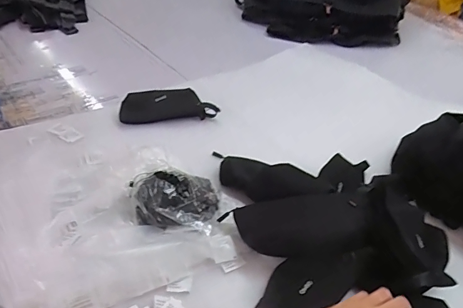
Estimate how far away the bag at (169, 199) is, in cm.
65.6
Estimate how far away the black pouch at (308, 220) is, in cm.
59.8
